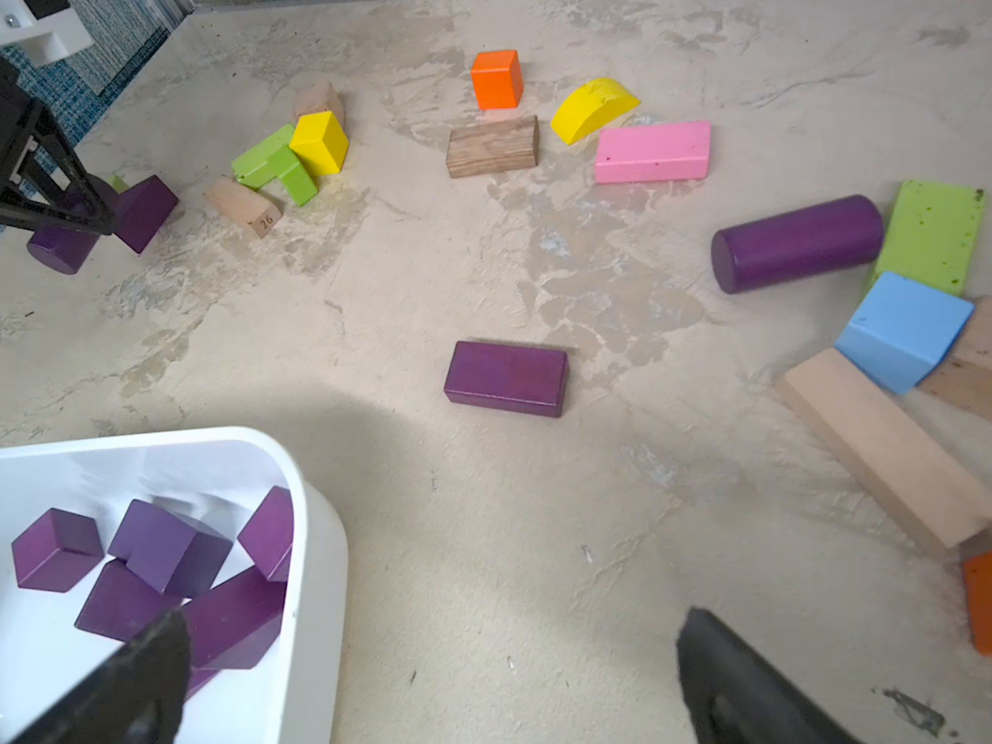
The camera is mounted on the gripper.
Q1. With the least rotation, the arm should get the purple bar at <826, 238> off the edge of the image. Should the camera yaw right or left?
A1. left

Q2. To place a caption next to the purple oblong brick at <60, 544> outside the gap between the purple oblong brick at <60, 544> and the gripper, should it sit to the right or left of the purple oblong brick at <60, 544>?
A2. left

Q3. Mirror this picture across its horizontal midline: is the purple bar now right or left of centre?
A3. right

Q4. In the camera image, which one lacks the other on its left side: the pale wooden block at <930, 494> or the purple oblong brick at <60, 544>?
A4. the purple oblong brick

Q5. Judged from the camera's view, is the sentence 'the pale wooden block at <930, 494> is not on the gripper's left' true or false?
A5. true

